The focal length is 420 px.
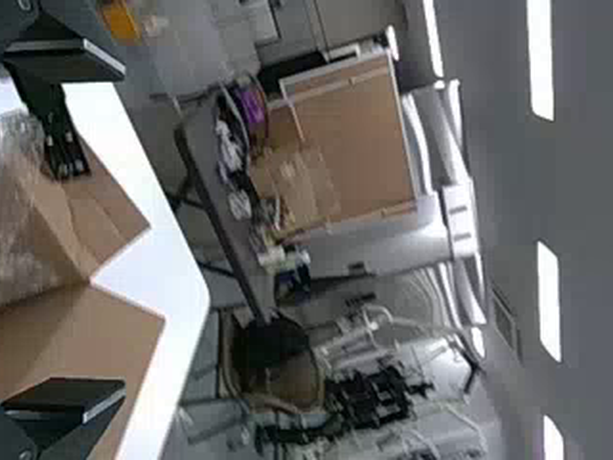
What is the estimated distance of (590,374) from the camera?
3445 mm

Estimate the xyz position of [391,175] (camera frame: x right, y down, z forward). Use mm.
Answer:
(760, -486, 3673)

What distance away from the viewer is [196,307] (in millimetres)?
816

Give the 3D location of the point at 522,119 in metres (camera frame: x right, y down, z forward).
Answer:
(1.811, -0.926, 3.398)

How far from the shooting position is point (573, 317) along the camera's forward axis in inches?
136.56

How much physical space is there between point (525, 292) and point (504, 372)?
6.770ft

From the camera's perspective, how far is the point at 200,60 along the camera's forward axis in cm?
298.2

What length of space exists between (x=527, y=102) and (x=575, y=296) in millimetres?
1642

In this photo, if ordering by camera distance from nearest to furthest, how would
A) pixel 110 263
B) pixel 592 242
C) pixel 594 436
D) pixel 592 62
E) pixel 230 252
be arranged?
pixel 110 263 → pixel 230 252 → pixel 592 62 → pixel 592 242 → pixel 594 436

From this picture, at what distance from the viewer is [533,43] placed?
9.141ft

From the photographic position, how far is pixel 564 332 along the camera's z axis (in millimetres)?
3722

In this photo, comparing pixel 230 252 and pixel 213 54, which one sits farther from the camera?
pixel 213 54

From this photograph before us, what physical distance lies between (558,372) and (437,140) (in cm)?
265.3

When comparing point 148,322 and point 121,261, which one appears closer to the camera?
point 148,322

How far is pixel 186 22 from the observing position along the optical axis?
287.6cm

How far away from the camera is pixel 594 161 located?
2.561 metres

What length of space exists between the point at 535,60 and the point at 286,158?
7.038 feet

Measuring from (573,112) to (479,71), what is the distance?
5.252 feet

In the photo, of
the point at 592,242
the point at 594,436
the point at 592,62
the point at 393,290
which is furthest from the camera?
the point at 393,290

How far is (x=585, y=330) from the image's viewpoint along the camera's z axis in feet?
10.926

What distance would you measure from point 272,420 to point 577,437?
3.122 m

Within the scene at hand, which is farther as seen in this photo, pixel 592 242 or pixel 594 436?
pixel 594 436

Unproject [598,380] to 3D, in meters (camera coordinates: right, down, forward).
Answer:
(2.423, 1.250, 3.324)
